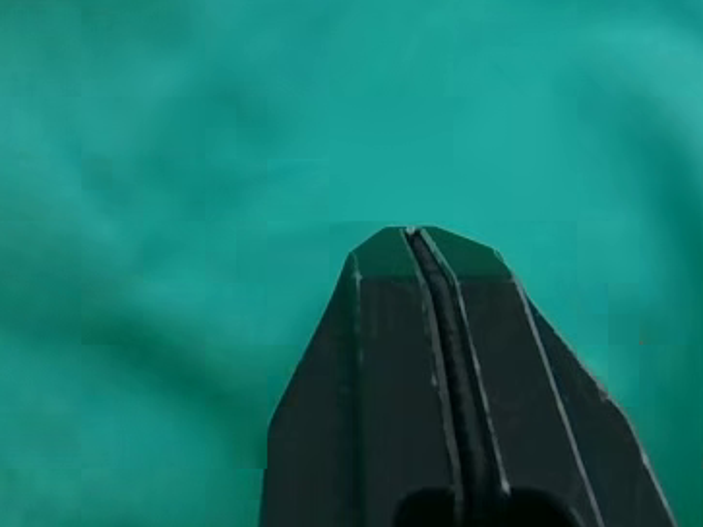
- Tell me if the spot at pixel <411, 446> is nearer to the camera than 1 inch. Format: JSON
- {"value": false}
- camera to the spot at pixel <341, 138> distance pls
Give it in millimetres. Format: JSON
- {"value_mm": 105}
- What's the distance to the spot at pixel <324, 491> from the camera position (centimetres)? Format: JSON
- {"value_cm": 6.1}
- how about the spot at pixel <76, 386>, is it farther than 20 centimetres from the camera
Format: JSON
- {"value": false}
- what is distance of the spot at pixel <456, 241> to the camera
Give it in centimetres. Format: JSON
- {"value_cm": 8.5}
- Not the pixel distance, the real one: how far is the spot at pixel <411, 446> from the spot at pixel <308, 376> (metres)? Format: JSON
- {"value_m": 0.012}
